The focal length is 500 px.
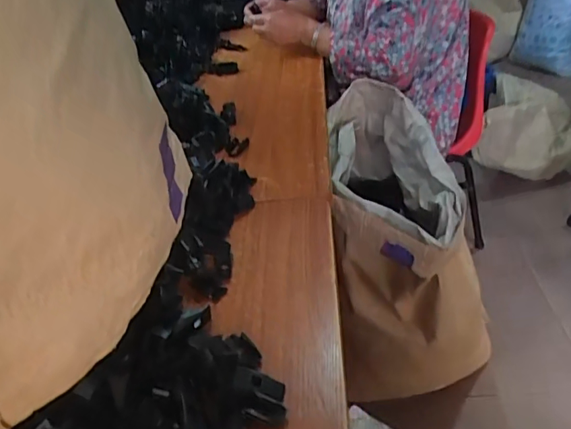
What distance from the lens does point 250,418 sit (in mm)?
372

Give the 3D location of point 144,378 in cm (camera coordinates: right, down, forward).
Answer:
(-11.0, 12.7, 39.3)

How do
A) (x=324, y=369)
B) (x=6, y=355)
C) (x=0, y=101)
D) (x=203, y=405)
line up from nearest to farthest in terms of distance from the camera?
(x=0, y=101) < (x=6, y=355) < (x=203, y=405) < (x=324, y=369)

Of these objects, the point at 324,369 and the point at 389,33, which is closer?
the point at 324,369

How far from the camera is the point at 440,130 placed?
45.60 inches

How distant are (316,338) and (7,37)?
0.323 meters

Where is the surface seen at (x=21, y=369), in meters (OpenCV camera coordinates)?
(-0.185, 0.108, 0.352)

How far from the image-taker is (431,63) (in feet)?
3.665

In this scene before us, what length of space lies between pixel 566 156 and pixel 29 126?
175.8 centimetres

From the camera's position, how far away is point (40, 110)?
33.2 cm

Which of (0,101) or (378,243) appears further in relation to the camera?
(378,243)

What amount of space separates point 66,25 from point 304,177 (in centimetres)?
36.4

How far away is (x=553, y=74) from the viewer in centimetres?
246.9

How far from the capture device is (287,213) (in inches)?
24.02

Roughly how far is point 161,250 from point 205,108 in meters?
0.438

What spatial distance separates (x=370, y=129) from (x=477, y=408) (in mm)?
594

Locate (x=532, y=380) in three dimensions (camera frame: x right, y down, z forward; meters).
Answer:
(0.504, 0.337, 1.026)

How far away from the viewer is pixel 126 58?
0.426 meters

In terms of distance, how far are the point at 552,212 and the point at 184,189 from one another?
1327mm

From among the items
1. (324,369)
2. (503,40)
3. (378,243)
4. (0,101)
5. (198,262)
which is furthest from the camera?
(503,40)

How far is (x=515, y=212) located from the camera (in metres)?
1.544

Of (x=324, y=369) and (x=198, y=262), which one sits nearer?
(x=324, y=369)

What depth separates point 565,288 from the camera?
1220 mm
